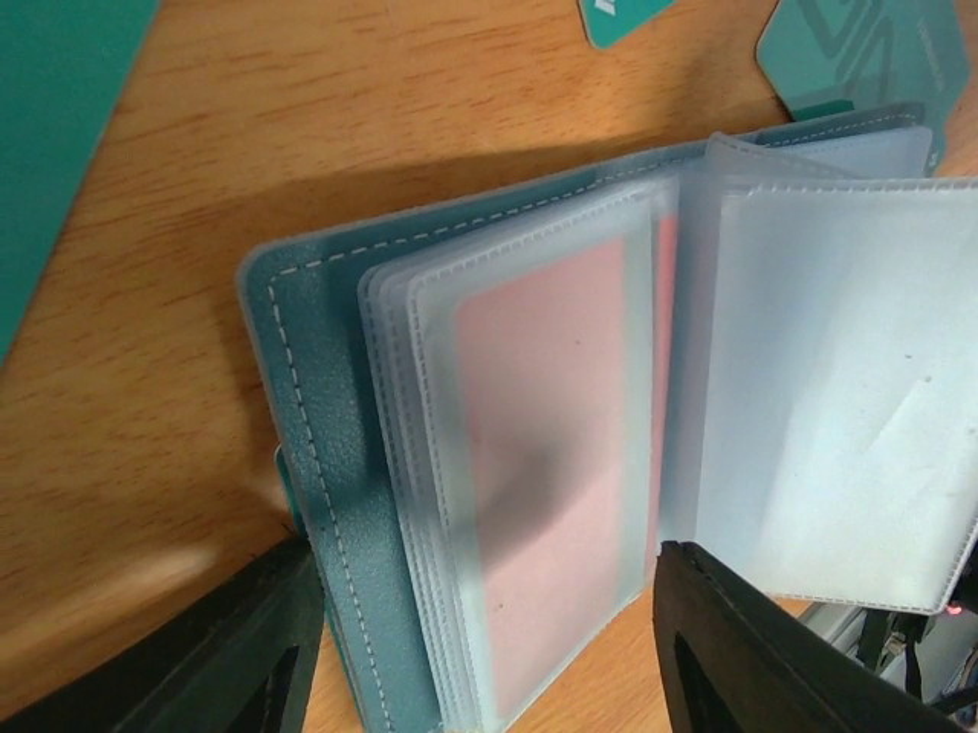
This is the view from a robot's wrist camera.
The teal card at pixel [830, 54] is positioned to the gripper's right.
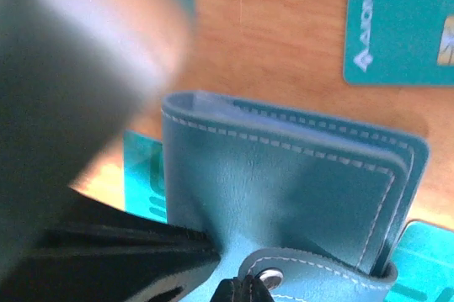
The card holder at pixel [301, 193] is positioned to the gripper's right.
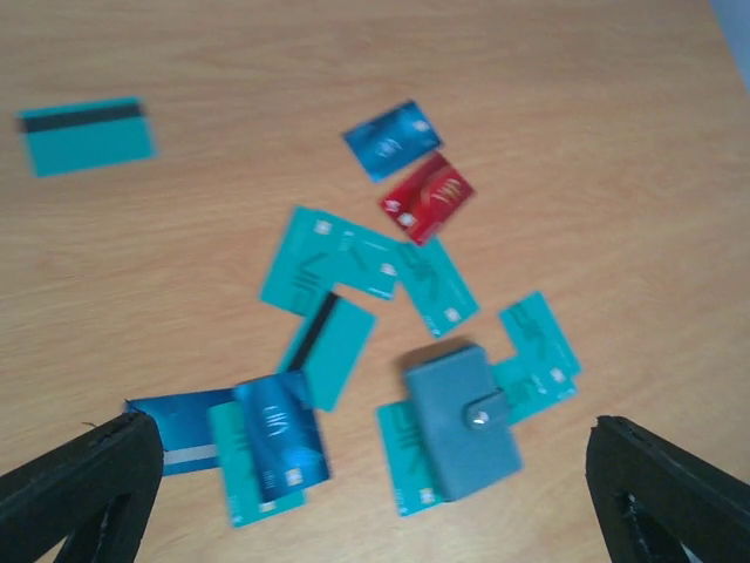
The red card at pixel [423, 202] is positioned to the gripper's right.
